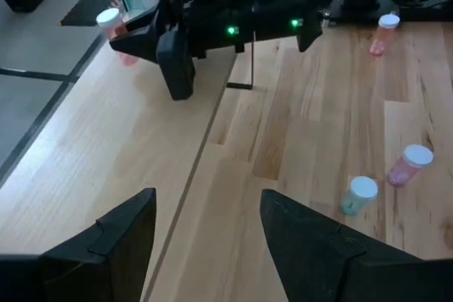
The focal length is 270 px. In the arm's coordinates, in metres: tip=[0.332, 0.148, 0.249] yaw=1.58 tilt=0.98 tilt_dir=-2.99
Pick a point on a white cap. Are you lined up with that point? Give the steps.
White cap: pixel (417, 153)
Going straight down, the gripper lands at: (246, 297)
Offset right in the picture: about 0.206 m
Offset up in the picture: about 0.127 m
Picture right, in the arm's axes = (cos(yaw), sin(yaw)) = (cos(1.58), sin(1.58)) = (-0.009, 1.000)
Picture up, in the arm's axes = (-sin(yaw), cos(yaw)) = (-1.000, -0.009)
Move = offset right * picture right + offset up * picture up = 0.206 * (-0.009, 1.000) + 0.127 * (-1.000, -0.009) = (-0.129, 0.205) m
Target = tip + move = (0.332, 0.148) + (-0.129, 0.205) = (0.203, 0.353) m
Length of the move = sqrt((-0.129)^2 + 0.205^2) = 0.242 m
Lined up (within 0.02 m)? 0.242 >= 0.02, so no
